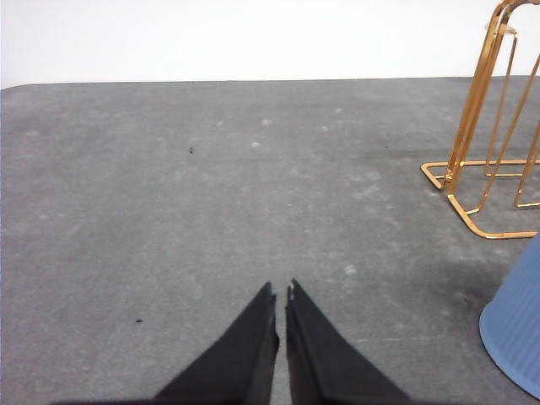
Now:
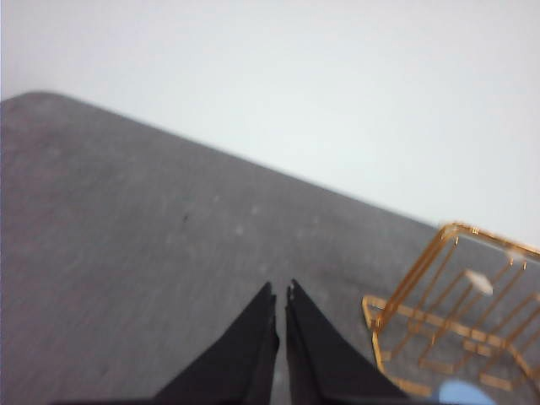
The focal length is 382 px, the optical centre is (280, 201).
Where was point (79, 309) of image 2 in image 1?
[95, 265]
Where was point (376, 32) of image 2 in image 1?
out of view
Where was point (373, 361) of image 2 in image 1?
[457, 220]
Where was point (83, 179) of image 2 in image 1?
[68, 147]
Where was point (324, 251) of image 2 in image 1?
[358, 134]
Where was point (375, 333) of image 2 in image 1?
[449, 192]
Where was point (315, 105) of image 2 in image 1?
out of view
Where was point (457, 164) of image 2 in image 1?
out of view
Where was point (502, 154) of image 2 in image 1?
out of view
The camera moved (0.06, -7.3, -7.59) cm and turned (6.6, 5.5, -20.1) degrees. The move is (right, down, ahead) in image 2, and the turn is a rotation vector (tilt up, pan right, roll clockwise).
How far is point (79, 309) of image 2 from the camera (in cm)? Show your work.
Match in image 1: (95, 265)
Lens distortion: small
Without the rotation = (95, 265) rotated by (-6.6, -5.5, 20.1) degrees = (25, 235)
Shift in y = 235 - 309 = -74 px
Pixels from centre = 235 - 201 = 34 px
Depth = (focal length × move down - pixels from centre × move ahead) / shift = (382 × (-7.3) - 34 × (-7.59)) / (-74) = (-2788.6 - (-258.06)) / (-74) = -2530.54 / (-74) = 34.2 cm
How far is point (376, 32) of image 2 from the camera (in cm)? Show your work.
Match in image 1: out of view, so can't triangulate
Depth by eye ≈ 65.3 cm
